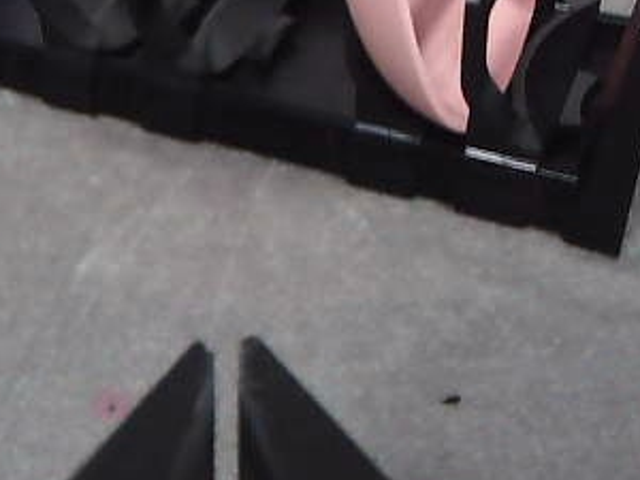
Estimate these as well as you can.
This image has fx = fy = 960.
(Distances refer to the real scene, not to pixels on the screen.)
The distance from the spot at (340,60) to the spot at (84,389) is 18 centimetres.
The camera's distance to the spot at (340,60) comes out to 38 centimetres.
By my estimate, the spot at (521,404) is 26 centimetres from the camera.
